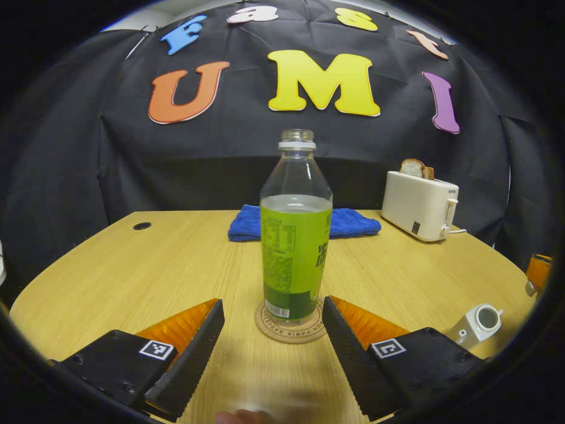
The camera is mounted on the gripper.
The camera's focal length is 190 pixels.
Is the bottle at column 294, row 191 too wide relative to a 100 millimetres gripper opening? No
In the picture, is the bottle at column 294, row 191 further left or further right than the white toaster at column 419, row 199? left
The matt coaster at column 300, row 333 remains still. In the picture, must the blue towel at column 352, row 225 travel down or up to get to it? down
